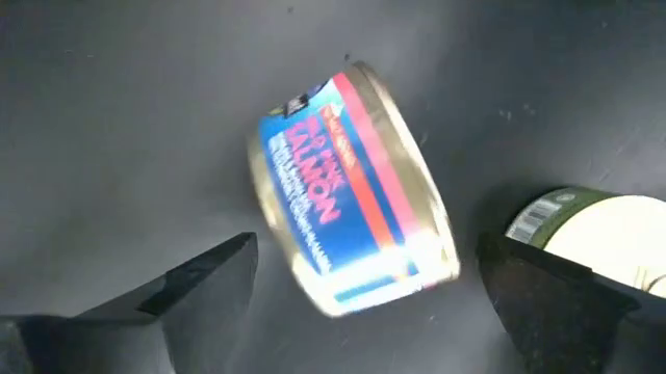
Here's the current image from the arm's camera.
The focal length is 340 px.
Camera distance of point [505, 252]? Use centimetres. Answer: Maybe 8.9 cm.
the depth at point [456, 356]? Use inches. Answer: The camera is 7.6 in from point [456, 356].
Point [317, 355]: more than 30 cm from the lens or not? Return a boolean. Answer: False
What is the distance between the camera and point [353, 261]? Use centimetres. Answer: 9.0 cm or so.
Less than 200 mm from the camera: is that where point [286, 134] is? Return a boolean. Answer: True
